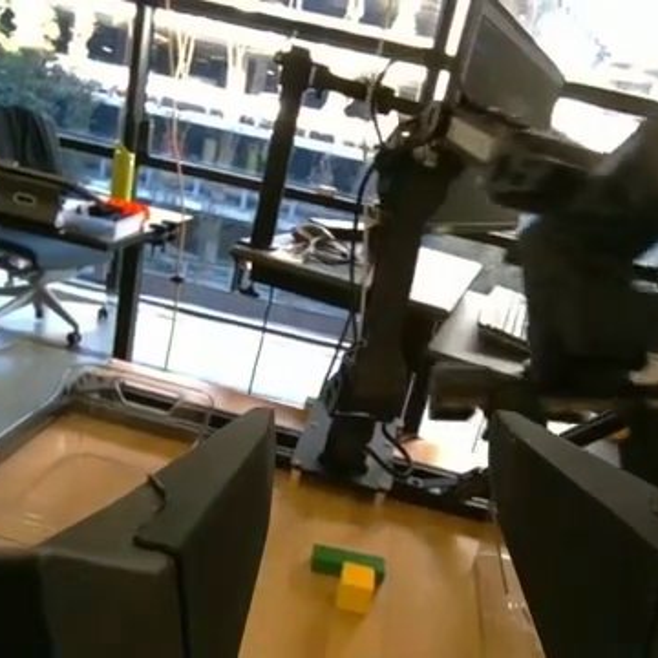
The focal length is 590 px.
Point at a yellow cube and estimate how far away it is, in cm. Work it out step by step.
Position in the image: (355, 583)
Endpoints: (351, 611), (361, 565)
Size in pixels = sqrt((361 - 351)^2 + (611 - 565)^2) = 47 px
Physical size: about 4.3 cm
Depth = focal length * physical size / size in pixels = 590 * 4.3 / 47 = 54.0 cm
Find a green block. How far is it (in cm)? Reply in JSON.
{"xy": [331, 556], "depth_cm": 60.4}
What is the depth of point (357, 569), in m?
0.570
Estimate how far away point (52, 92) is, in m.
3.422
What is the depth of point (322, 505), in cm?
70.9
